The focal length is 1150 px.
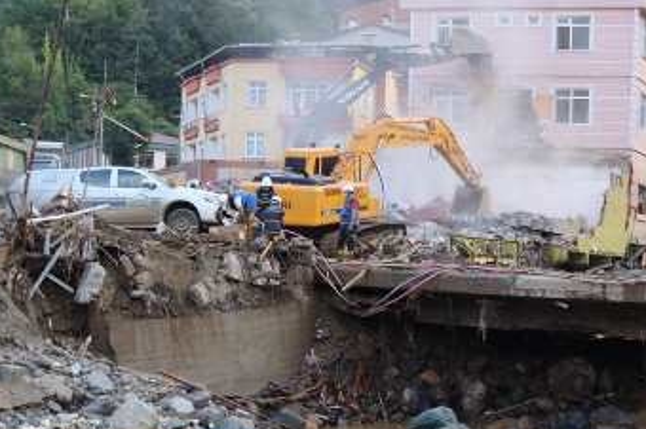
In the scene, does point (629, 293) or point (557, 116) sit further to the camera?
point (557, 116)

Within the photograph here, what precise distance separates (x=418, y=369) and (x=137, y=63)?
62933 millimetres

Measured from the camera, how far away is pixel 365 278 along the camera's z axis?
64.0 feet

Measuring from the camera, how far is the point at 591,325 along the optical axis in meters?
18.4

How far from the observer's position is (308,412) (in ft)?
57.7

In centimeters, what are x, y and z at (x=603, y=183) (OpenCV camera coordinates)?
(887, -101, 3584)

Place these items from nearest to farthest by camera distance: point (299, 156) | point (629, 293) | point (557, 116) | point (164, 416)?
point (164, 416) < point (629, 293) < point (299, 156) < point (557, 116)

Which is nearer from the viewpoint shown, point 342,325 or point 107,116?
point 342,325

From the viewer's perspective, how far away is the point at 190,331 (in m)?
17.7

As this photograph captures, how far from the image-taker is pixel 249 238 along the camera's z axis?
781 inches

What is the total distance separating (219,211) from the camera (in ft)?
74.1

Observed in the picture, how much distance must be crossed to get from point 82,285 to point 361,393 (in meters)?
5.01

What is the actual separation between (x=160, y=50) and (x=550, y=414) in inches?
2563

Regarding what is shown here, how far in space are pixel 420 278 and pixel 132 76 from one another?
2511 inches

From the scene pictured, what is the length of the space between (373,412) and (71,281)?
520 cm

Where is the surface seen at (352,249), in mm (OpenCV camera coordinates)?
(568, 676, 22136)

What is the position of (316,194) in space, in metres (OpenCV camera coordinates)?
(-0.12, -0.38, 22.33)

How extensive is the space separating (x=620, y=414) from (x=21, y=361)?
9769 mm

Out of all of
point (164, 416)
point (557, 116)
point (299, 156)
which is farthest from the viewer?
point (557, 116)

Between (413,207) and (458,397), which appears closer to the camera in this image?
(458,397)

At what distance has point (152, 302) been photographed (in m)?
17.4

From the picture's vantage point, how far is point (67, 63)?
262 feet

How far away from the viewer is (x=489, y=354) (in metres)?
20.2
